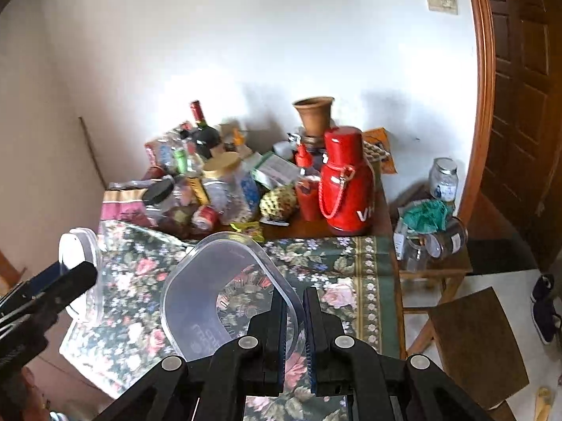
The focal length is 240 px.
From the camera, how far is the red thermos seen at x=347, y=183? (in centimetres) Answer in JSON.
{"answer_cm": 37.1}

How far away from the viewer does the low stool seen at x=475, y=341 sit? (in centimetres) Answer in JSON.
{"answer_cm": 43.9}

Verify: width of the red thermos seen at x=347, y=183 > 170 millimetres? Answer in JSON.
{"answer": false}

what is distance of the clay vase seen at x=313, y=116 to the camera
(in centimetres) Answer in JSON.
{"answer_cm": 41.9}

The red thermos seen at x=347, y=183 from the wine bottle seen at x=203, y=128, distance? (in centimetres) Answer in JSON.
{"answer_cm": 38.3}

